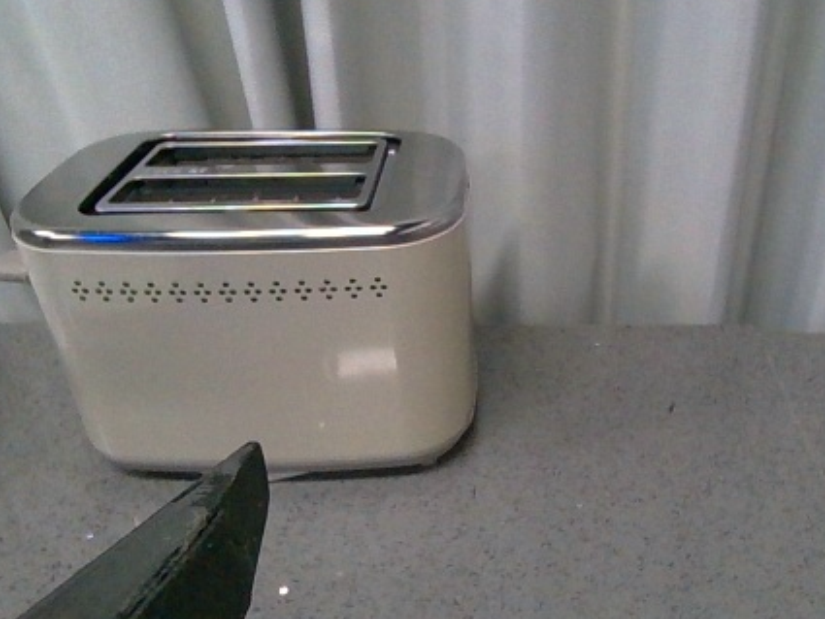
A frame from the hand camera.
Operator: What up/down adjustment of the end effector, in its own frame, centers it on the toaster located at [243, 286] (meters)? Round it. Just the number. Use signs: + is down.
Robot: 0.13
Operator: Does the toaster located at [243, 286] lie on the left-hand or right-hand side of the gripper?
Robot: left
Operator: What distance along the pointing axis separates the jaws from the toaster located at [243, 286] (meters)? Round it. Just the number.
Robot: 0.28
